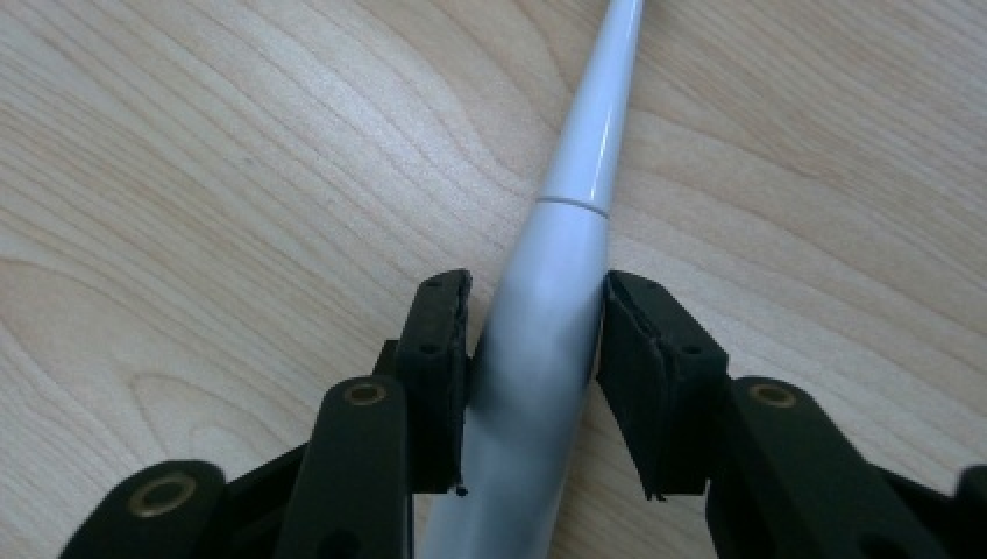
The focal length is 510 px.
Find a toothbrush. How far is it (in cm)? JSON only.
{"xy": [536, 352], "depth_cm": 8.7}
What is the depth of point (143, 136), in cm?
12.8
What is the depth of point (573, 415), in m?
0.090
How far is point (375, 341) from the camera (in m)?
0.119
